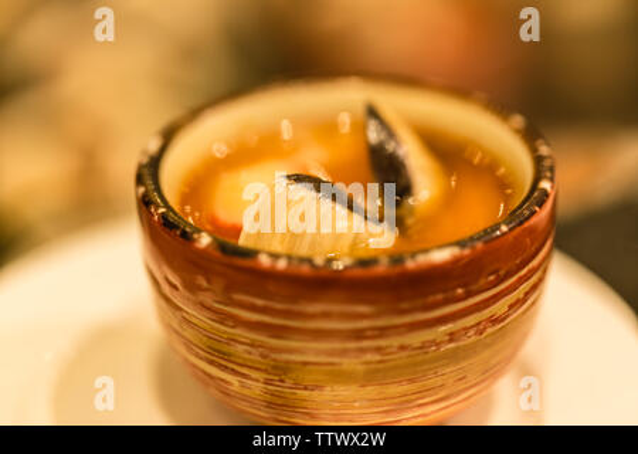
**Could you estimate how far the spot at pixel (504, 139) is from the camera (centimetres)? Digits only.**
29.7

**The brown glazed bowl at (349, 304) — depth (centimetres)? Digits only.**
24.0

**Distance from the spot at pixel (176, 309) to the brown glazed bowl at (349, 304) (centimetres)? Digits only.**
4.8

